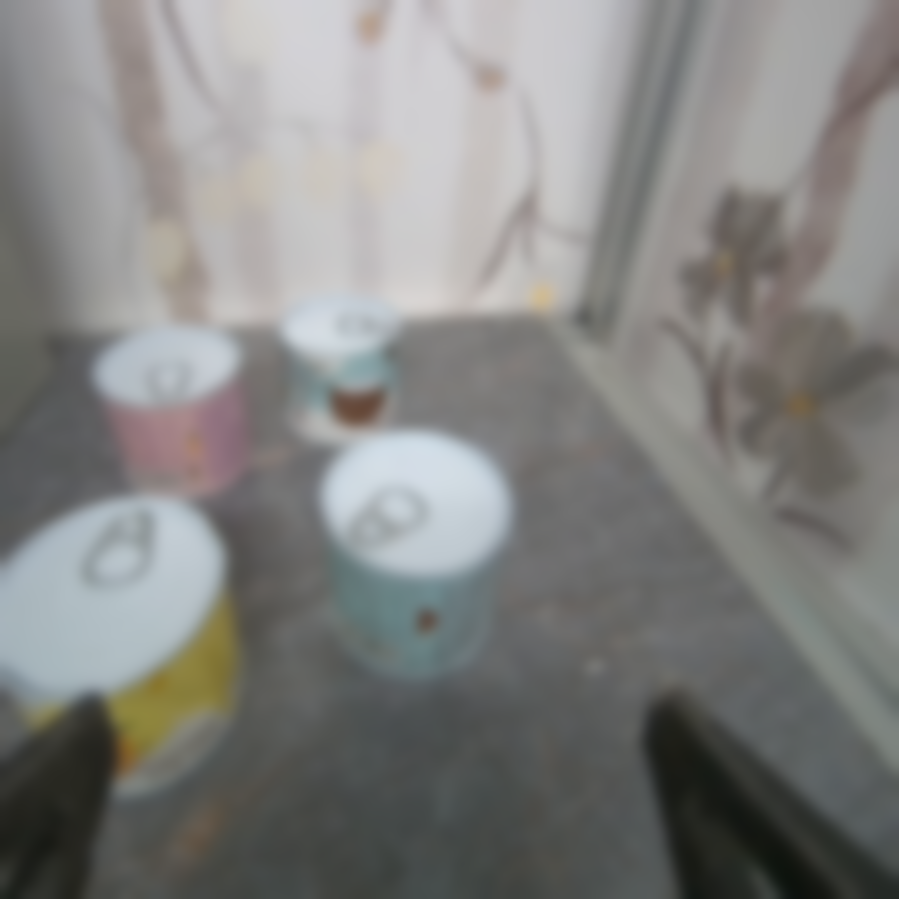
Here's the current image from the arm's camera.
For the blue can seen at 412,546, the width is 6 cm.
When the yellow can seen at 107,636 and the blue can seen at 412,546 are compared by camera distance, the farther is the blue can.
